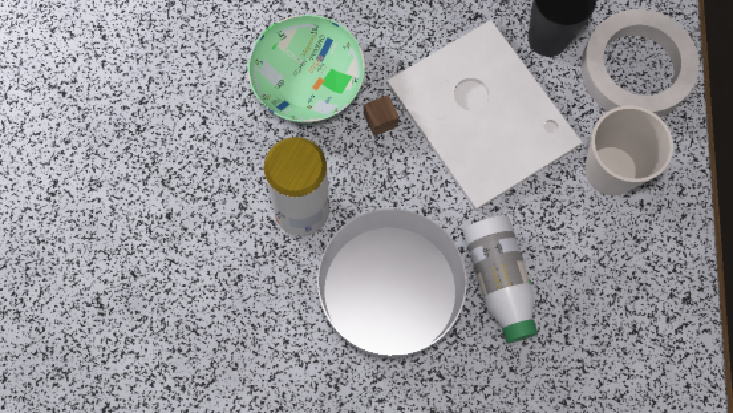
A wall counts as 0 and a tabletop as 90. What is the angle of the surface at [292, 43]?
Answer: 50 degrees
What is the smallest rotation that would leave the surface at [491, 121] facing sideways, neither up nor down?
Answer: 90 degrees
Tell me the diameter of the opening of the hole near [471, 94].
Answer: 3.5 cm
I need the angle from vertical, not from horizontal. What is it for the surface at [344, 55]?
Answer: 46 degrees
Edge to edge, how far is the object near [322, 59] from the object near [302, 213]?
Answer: 5.2 cm
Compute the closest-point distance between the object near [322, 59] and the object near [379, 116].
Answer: 1.1 cm
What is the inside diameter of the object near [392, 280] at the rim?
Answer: 13.1 cm
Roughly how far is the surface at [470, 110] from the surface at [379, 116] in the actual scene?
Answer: 9.3 cm
